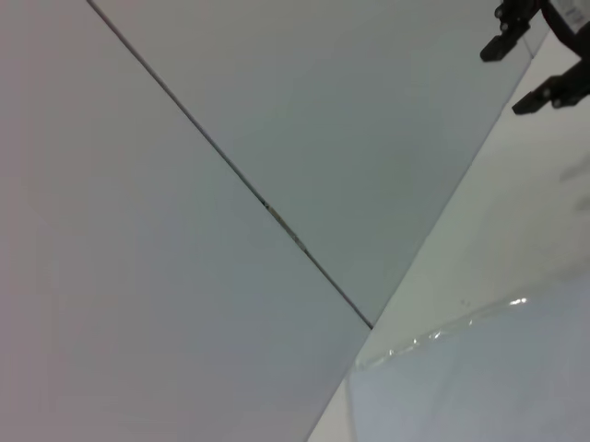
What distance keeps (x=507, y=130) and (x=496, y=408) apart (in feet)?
1.07

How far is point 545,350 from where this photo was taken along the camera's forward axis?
411 mm

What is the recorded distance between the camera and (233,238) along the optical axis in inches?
16.61

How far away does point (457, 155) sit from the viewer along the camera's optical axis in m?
0.58

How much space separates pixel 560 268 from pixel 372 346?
0.566ft

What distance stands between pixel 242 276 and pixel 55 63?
0.19 meters

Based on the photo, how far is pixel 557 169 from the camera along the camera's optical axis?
0.53 metres

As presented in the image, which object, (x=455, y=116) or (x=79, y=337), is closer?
(x=79, y=337)

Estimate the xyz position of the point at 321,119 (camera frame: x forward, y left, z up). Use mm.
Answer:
(470, -27, 87)

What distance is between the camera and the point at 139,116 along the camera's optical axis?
1.222 feet

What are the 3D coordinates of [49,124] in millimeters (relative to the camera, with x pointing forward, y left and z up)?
(338, 143, 59)

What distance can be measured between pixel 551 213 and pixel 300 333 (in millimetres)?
244

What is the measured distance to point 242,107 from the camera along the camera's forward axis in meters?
0.42

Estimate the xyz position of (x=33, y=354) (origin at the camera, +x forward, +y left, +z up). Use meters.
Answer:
(0.339, 0.152, -0.079)

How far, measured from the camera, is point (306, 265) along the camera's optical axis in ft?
1.53

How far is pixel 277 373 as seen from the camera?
0.45 meters

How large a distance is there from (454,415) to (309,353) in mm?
122

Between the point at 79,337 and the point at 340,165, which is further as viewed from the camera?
the point at 340,165

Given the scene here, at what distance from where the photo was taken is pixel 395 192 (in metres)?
0.53

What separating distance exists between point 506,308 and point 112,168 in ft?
1.05

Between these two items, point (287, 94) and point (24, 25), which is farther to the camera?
point (287, 94)
